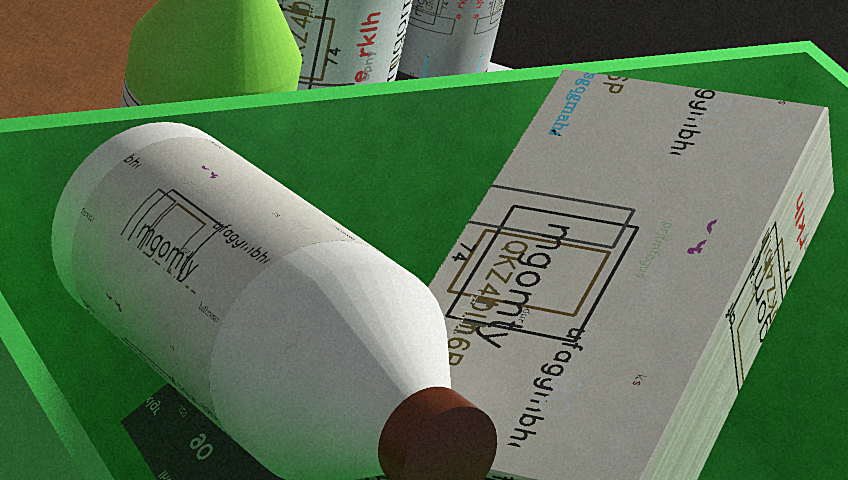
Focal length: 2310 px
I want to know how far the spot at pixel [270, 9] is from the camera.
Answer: I'd say 35.3 inches.
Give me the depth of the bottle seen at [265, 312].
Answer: 25.2 inches, roughly.
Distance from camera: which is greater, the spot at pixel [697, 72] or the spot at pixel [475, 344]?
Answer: The spot at pixel [697, 72], by depth.
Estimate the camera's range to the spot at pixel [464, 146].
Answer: Around 33.5 inches.
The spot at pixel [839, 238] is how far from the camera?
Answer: 35.7 inches or so.
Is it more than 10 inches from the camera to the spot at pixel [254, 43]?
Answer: yes
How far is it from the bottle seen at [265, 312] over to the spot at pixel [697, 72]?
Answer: ~11.9 inches
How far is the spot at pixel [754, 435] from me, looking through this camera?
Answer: 38.2 inches or so.
